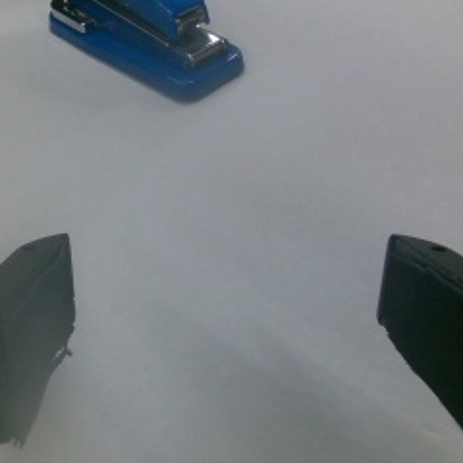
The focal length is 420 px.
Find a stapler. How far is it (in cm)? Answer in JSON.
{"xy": [153, 39], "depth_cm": 22.5}
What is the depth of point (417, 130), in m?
0.20
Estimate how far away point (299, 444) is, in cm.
11.9
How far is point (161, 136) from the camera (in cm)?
20.4
